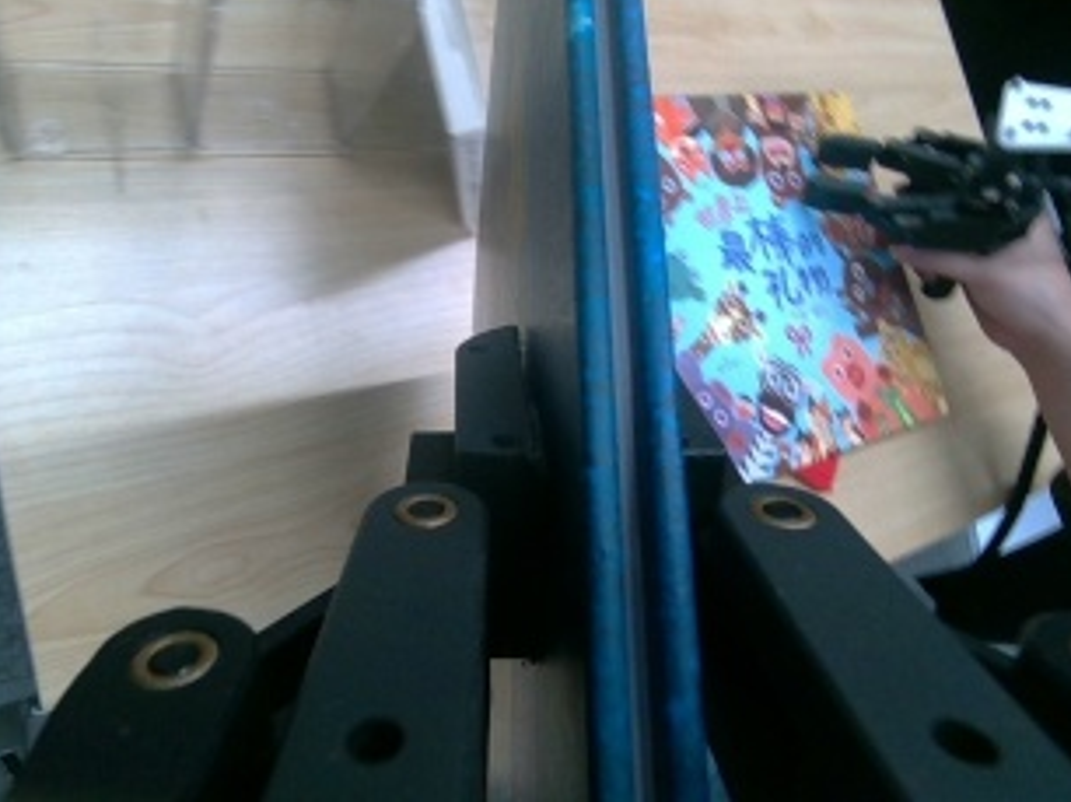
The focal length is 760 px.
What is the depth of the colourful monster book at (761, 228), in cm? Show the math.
Physical span ≈ 25.5 cm
Endpoints: (719, 96), (833, 453)
Span in the image = √((833 - 719)² + (453 - 96)²) = 375 px
Depth = focal length × physical span / span in the image = 760 × 25.5 / 375 = 51.7 cm
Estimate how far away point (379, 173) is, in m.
0.422
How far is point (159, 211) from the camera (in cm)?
36.7
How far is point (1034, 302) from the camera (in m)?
0.482
